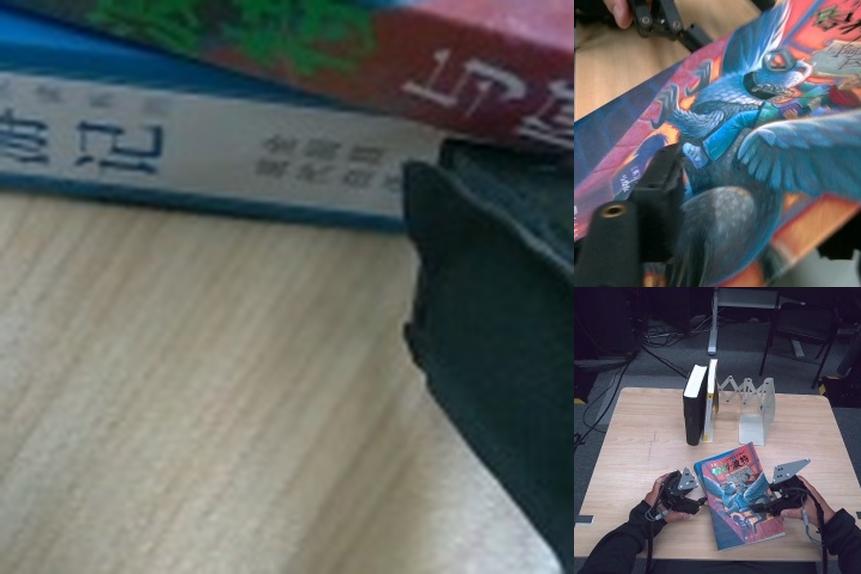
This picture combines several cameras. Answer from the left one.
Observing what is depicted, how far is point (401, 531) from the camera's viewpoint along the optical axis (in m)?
0.113

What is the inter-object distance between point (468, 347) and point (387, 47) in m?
0.028

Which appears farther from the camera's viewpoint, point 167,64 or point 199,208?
point 199,208

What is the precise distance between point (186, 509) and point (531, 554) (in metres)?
0.036

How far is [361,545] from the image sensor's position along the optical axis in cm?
11.1

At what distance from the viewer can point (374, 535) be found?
11.2 cm

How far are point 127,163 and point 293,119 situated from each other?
0.81 inches

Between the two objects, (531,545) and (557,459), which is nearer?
(557,459)

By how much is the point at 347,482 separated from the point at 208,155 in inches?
1.55

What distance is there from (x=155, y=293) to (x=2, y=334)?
19mm

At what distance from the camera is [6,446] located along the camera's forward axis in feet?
0.355

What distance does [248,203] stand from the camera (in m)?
0.119

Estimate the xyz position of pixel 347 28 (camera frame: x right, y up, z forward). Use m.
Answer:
(0.005, 0.023, 0.088)

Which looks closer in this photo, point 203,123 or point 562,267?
point 562,267

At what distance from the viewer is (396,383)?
11.9cm

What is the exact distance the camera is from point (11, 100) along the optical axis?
0.337ft

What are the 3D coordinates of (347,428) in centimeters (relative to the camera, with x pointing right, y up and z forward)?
(0.6, -1.6, 11.6)

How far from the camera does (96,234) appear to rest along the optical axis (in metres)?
0.120

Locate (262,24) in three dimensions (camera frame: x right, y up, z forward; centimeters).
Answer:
(-0.2, 2.4, 9.0)

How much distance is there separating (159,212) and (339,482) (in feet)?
0.125

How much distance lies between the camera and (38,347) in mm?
113
